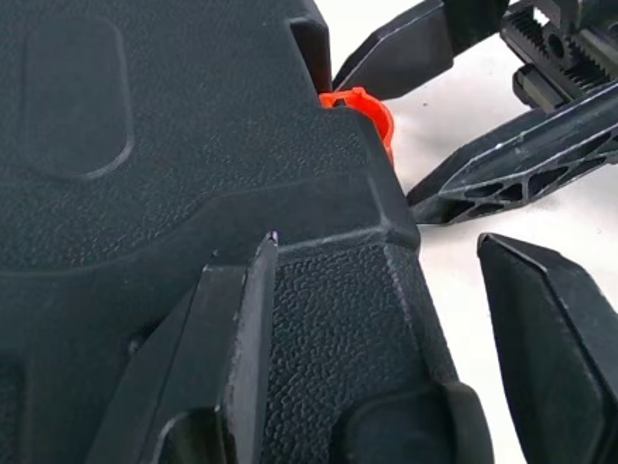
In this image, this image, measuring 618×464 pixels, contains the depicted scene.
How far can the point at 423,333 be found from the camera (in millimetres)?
106

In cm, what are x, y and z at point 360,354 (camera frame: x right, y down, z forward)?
(0.9, 2.3, 10.2)

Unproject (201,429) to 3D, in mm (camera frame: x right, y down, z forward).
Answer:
(-12, 22, 62)

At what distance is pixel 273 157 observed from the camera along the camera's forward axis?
0.125m

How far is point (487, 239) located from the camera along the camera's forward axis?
10.4 cm

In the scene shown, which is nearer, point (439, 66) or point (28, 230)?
point (28, 230)

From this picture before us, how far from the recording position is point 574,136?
0.476 feet

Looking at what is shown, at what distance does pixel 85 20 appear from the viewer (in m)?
0.144

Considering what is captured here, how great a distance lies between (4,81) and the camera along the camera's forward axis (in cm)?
13.1

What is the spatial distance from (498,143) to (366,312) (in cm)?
6.9

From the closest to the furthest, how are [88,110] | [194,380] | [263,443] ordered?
[194,380] < [263,443] < [88,110]

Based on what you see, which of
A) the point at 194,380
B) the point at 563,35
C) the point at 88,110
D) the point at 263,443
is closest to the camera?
the point at 194,380

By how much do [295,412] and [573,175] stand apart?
0.373ft

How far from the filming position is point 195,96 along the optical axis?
13.3cm

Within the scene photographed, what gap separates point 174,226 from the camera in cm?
11.2

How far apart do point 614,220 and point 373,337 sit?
120 mm

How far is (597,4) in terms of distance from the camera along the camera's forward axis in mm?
148

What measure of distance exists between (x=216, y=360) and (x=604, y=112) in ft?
0.424

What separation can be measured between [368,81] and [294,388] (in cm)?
12.5

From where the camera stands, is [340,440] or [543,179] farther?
[543,179]

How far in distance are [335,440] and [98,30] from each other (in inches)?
4.52

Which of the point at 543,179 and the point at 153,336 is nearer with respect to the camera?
the point at 153,336

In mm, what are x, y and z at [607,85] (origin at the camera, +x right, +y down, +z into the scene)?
(81, -40, 147)
